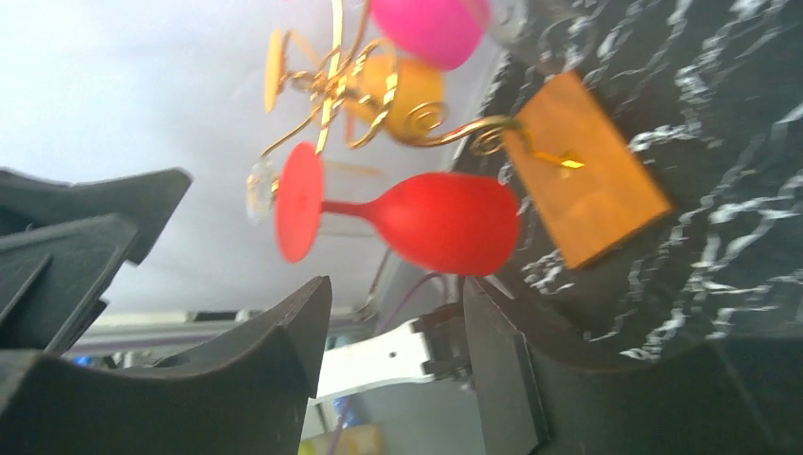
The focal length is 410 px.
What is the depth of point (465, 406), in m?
0.60
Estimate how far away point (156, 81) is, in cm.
48.0
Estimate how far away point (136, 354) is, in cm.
63.2
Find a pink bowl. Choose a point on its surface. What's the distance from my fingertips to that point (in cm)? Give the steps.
Where the fingertips would meet: at (397, 284), depth ≈ 14.9 cm
Pink bowl: at (433, 27), depth ≈ 36.0 cm
Ahead = object depth - fingertip depth = 36.0 - 14.9 = 21.1 cm
Right of the fingertips ≈ 2.9 cm
Down from the fingertips ≈ -19.8 cm
Total distance = √(ahead² + right² + down²) = √(21.1² + 2.9² + (-19.8)²) = 29.1 cm
